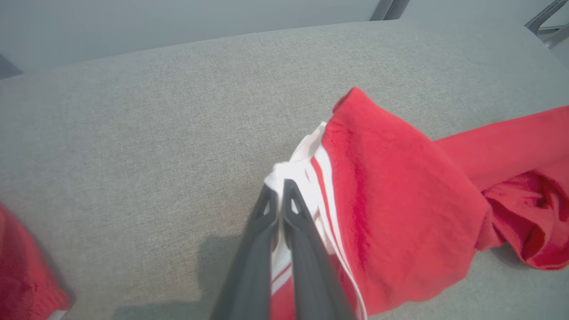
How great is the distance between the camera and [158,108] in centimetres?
20.0

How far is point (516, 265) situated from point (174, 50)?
46.6cm

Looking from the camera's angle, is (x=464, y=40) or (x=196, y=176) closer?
(x=196, y=176)

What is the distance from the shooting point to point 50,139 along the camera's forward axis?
0.169 metres

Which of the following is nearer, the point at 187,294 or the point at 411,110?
the point at 187,294

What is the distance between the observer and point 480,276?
221 millimetres

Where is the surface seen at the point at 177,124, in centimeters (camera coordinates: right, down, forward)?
(-9.7, -4.2, 19.7)

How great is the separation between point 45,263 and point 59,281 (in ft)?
0.053

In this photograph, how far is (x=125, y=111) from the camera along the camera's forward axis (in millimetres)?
192

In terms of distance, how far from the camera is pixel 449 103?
30.5 centimetres

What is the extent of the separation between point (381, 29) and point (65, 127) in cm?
43.3

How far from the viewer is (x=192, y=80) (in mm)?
221

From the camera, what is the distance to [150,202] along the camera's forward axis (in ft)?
0.547

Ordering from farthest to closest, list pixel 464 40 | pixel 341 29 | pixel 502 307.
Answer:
1. pixel 464 40
2. pixel 341 29
3. pixel 502 307

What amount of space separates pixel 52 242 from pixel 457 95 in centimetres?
48.5

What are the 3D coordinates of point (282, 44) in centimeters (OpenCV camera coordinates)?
(-0.2, -16.0, 27.5)

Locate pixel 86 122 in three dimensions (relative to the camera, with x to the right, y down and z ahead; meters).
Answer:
(-0.169, -0.041, 0.181)

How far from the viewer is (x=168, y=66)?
0.734 feet

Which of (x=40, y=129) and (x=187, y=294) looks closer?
(x=187, y=294)

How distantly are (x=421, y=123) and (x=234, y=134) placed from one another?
23.1 cm

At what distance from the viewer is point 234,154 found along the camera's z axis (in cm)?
19.7

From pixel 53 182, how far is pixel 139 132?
0.071 m

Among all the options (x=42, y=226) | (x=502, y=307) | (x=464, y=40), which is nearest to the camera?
(x=42, y=226)
